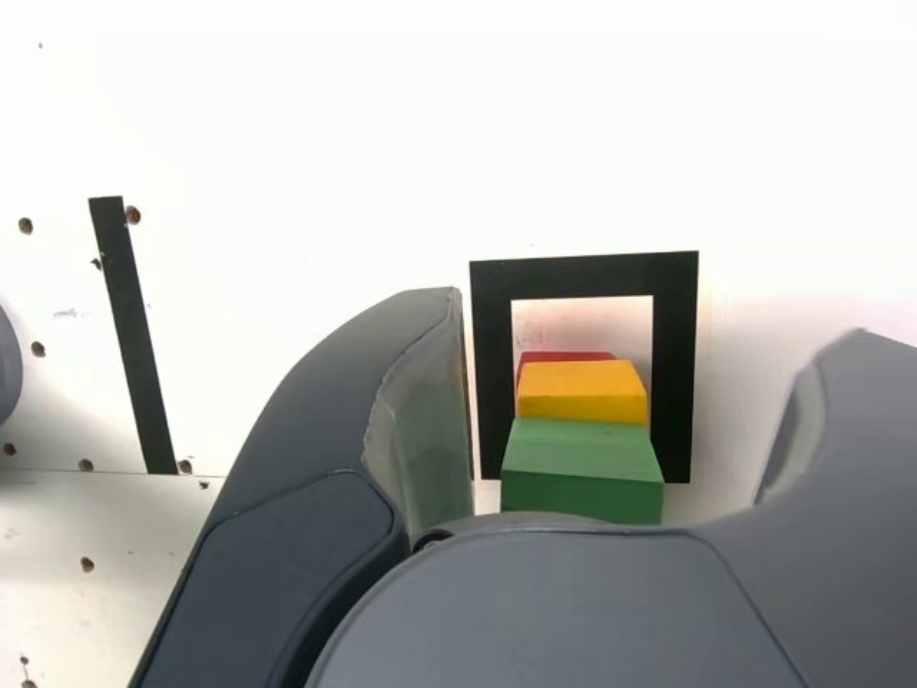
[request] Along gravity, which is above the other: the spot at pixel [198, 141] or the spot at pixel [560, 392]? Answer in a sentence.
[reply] The one that's higher is the spot at pixel [560, 392].
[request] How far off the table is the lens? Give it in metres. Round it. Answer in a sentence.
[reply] The camera is 0.25 meters above the table.
